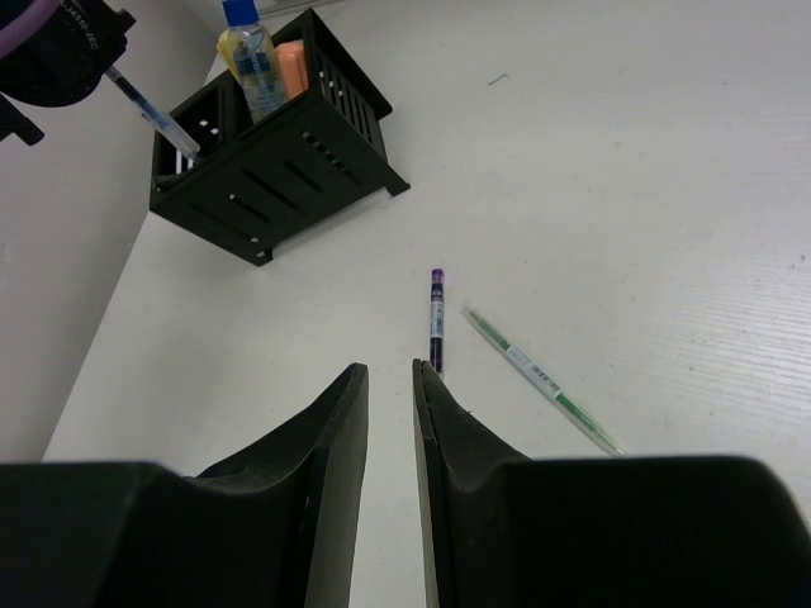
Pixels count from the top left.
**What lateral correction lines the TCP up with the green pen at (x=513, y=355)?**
Something like 8.1 cm to the right.

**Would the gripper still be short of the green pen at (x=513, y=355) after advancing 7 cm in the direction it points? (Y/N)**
Y

